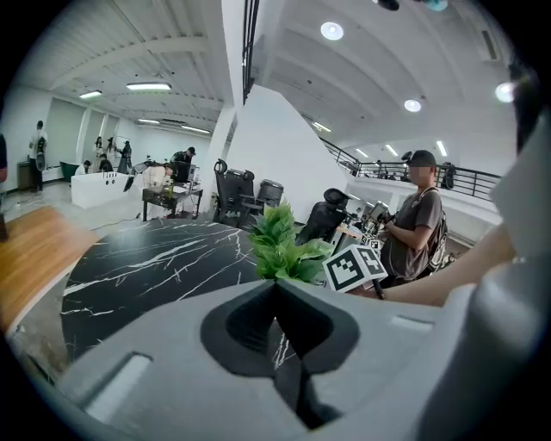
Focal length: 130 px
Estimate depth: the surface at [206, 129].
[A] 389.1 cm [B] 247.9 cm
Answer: A
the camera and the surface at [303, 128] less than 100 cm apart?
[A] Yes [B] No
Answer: B
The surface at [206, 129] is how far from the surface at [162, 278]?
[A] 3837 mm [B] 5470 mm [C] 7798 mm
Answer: B
